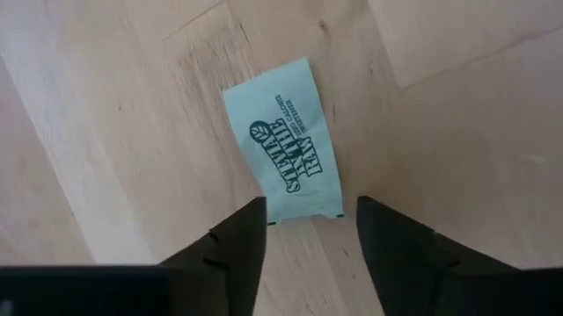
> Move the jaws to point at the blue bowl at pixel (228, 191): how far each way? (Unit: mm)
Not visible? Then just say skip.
skip
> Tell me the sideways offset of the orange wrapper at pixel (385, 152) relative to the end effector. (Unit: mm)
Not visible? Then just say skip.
skip
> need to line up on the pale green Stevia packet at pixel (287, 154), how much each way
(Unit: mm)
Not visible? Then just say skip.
left: 9, then up: 25
